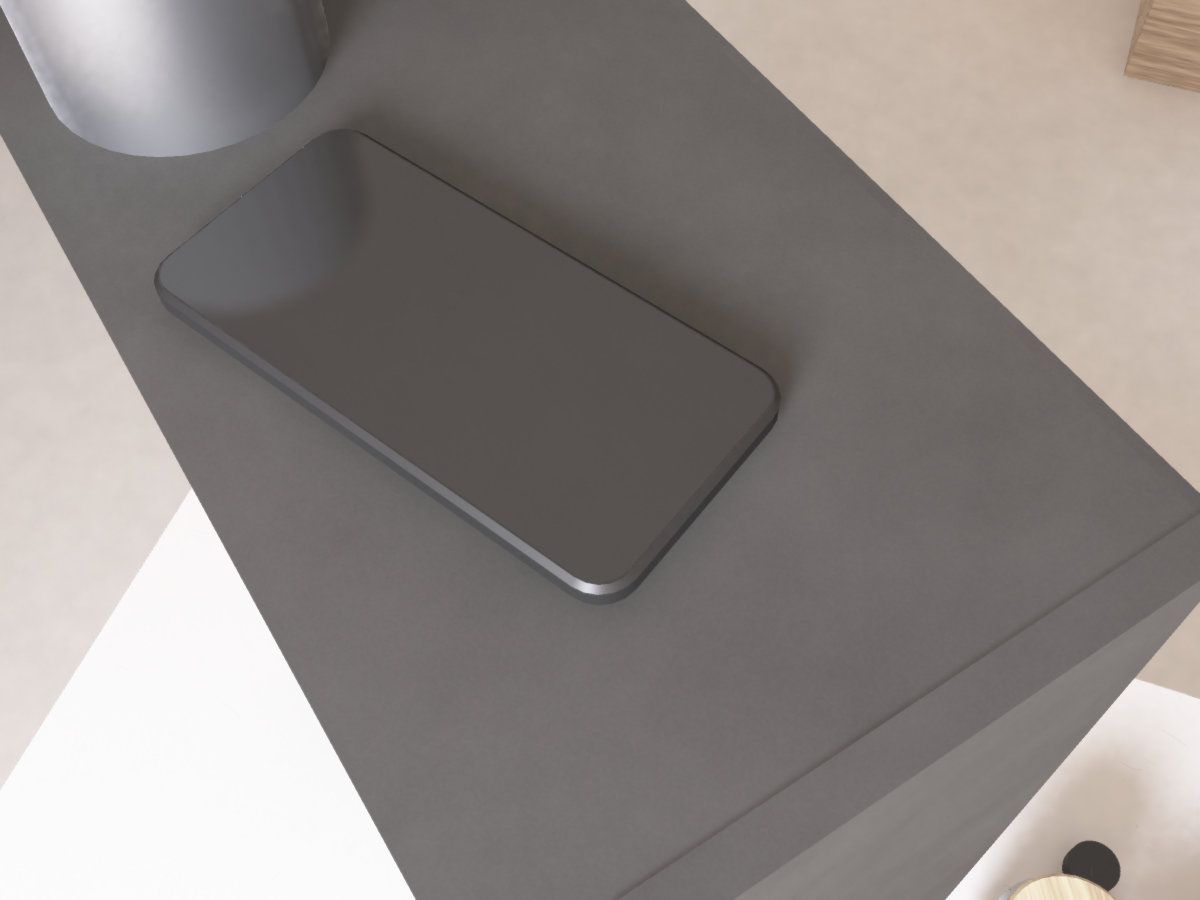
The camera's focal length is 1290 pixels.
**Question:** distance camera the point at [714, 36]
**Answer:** roughly 37.1 cm

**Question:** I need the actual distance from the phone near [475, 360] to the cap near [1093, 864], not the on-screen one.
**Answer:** roughly 72.9 cm

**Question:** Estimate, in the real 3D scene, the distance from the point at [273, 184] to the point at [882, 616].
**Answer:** roughly 18.7 cm

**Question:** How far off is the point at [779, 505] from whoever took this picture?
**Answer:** roughly 28.7 cm

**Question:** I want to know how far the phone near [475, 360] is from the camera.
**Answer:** roughly 30.0 cm

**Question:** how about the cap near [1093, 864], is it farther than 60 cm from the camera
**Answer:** yes

